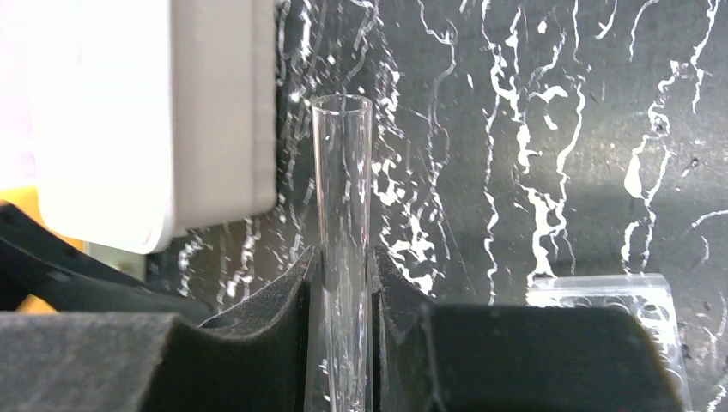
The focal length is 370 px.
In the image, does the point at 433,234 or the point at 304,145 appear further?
the point at 304,145

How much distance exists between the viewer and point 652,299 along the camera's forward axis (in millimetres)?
212

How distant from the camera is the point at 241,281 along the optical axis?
45.5 cm

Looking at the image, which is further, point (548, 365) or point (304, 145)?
point (304, 145)

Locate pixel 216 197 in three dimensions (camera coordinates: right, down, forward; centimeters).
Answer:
(-13.0, -1.1, 32.6)

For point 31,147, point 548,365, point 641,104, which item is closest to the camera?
point 548,365

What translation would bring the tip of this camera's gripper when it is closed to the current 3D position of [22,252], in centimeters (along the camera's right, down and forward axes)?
(-16.0, 0.3, 3.1)

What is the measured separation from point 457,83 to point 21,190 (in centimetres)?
48.4

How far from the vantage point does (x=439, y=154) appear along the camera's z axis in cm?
30.9

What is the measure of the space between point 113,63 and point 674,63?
15.39 inches

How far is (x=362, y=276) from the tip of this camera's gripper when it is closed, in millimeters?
21

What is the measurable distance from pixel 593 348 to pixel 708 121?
26.8cm

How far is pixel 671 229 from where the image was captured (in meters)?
0.230

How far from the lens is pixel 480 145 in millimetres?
290

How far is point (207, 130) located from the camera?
0.313 meters

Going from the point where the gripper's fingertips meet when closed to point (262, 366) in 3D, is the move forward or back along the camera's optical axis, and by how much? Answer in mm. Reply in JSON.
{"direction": "back", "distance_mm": 93}

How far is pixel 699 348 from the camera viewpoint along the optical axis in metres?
0.225

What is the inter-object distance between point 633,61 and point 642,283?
140 mm

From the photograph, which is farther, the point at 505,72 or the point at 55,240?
the point at 505,72

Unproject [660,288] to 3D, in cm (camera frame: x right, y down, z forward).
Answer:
(16.8, 4.5, 20.9)

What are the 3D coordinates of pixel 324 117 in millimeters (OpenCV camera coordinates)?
(-14, -32, 127)

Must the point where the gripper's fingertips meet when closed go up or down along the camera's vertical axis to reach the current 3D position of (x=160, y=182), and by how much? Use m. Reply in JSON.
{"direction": "up", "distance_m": 0.038}

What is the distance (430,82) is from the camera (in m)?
0.309

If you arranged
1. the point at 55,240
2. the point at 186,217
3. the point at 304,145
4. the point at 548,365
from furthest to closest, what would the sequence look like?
the point at 304,145 → the point at 186,217 → the point at 55,240 → the point at 548,365

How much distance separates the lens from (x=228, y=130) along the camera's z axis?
337 millimetres

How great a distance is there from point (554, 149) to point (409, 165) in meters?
0.113

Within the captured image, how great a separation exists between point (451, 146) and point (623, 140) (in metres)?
0.116
